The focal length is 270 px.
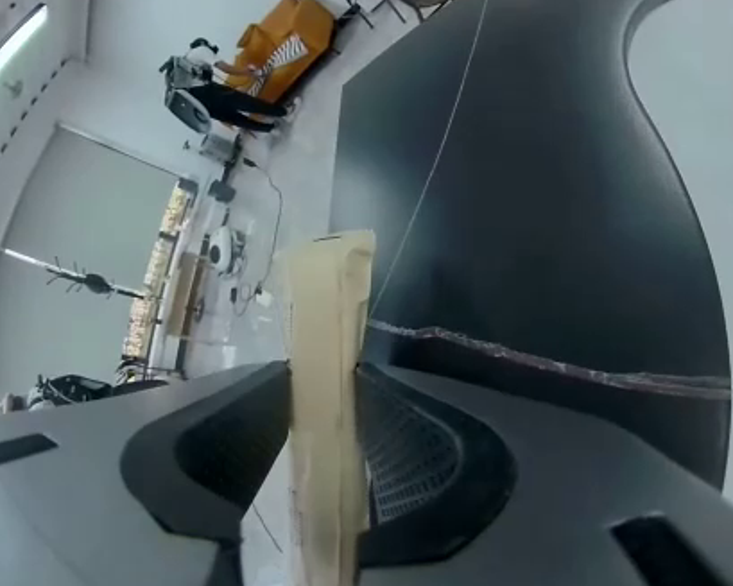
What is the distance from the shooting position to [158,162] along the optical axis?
2657mm

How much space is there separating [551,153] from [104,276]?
3.932 m

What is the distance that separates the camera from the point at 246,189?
2622mm

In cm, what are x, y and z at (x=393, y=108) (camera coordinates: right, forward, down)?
(2.3, 16.6, -13.0)

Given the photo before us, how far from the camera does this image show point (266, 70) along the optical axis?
2.014 meters

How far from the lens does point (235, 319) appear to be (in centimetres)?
213.3

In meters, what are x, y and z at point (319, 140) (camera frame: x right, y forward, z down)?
(-0.324, 1.747, -1.106)

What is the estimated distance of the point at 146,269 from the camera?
278.1 centimetres

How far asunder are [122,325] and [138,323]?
0.661 feet

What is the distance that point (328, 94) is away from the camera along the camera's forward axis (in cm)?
178.7

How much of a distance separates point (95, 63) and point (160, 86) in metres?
1.060

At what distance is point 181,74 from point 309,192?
1501mm

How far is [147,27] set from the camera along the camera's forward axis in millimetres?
1472

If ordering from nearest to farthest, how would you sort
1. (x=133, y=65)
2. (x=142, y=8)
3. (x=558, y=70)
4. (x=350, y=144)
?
1. (x=558, y=70)
2. (x=350, y=144)
3. (x=142, y=8)
4. (x=133, y=65)

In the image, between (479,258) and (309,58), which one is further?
(309,58)

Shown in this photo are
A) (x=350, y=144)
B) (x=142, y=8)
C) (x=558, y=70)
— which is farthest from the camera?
(x=142, y=8)

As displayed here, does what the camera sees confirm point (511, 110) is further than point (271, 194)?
No

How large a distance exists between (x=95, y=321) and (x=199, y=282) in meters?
1.399

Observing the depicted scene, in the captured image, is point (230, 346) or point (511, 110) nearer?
point (511, 110)

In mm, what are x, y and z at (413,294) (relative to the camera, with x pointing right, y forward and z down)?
(23, 139, 1)

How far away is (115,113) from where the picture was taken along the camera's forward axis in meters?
2.085

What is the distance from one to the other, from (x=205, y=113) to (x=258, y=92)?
2.945 feet

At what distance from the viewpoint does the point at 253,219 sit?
2282mm
